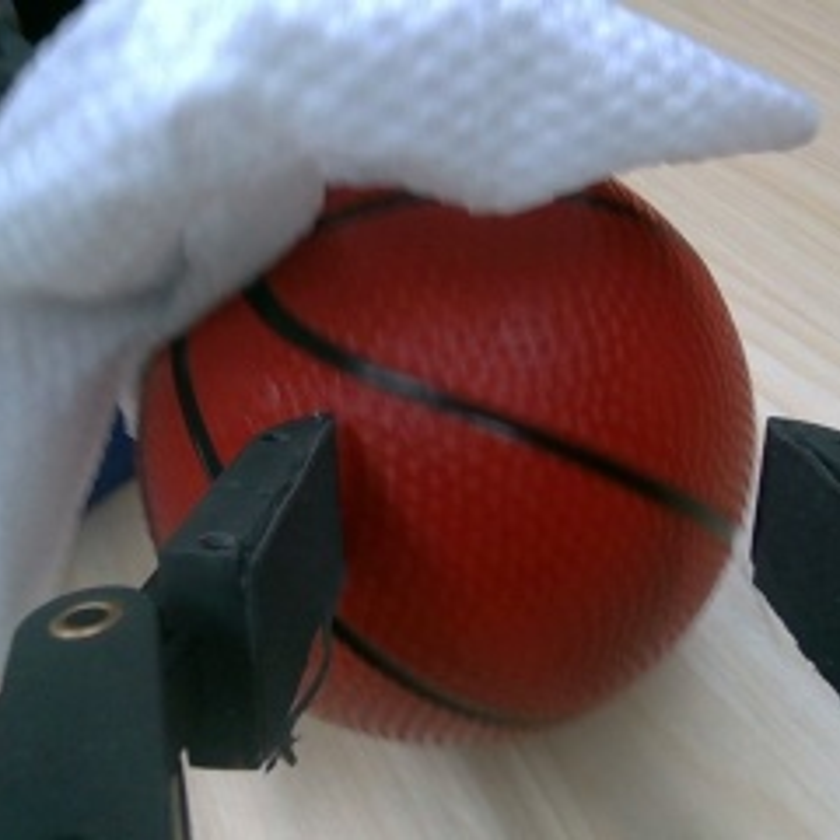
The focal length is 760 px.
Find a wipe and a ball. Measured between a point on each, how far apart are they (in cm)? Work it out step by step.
Wipe: pixel (267, 120), depth ≈ 9.3 cm
Ball: pixel (477, 435), depth ≈ 9.4 cm
Gap across the image ≈ 4.6 cm
Depth gap = 9.4 - 9.3 = 0.1 cm
Straight-line distance = sqrt(gap across the image^2 + depth gap^2) = sqrt(4.6^2 + 0.1^2) = 4.6 cm
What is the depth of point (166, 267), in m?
0.110
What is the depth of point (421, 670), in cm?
10.5
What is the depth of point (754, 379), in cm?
23.9
